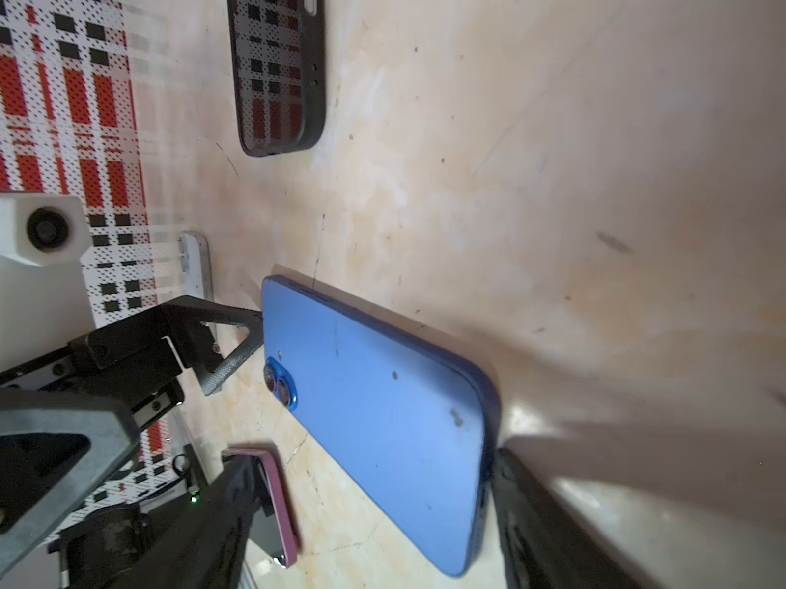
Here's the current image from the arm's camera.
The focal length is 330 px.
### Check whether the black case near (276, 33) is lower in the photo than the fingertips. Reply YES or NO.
NO.

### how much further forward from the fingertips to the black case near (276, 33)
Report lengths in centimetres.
In the gripper's forward direction, the gap from the tips to the black case near (276, 33) measures 10.7 cm.

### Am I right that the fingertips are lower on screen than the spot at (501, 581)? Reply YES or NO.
NO.

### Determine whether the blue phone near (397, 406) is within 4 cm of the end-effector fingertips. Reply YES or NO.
YES

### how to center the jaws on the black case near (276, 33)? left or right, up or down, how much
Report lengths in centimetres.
The lateral and vertical move bringing the gripper in line with the black case near (276, 33) is 3.5 cm left and 11.4 cm up.

